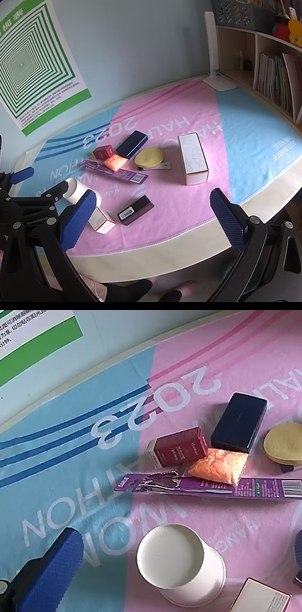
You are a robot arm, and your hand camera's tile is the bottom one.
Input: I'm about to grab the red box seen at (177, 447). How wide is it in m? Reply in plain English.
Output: About 0.041 metres across.
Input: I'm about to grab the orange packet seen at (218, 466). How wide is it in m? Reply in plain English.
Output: About 0.055 metres across.
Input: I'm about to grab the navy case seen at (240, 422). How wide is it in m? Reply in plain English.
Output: About 0.051 metres across.
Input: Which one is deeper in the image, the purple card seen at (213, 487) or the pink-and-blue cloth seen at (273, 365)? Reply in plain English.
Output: My answer is the pink-and-blue cloth.
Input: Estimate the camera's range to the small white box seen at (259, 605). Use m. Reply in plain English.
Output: It's 0.192 metres away.
